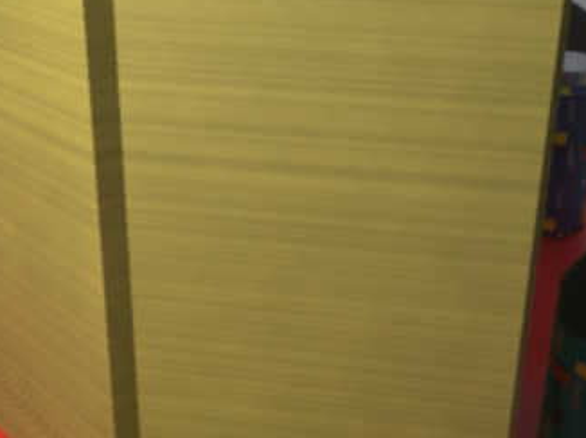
Q1. Okay, how far behind the point at 434,237 does the point at 101,394 sit, in inches? Return JSON.
A1. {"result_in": 2}

Q2. How far off is the point at 439,422 from whoever took this picture, in inches? Return JSON.
A2. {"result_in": 15}

Q3. What is the depth value of the point at 529,399, in inches? Return JSON.
A3. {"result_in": 21}

Q4. depth from camera for the point at 123,135
(in inches) Return JSON.
A4. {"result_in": 14}

Q5. What's the distance from my viewpoint to the point at 2,426, in inches? Return JSON.
A5. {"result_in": 20}

Q6. How far back from the lens is the point at 346,155, in inches? Return JSON.
A6. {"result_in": 13}

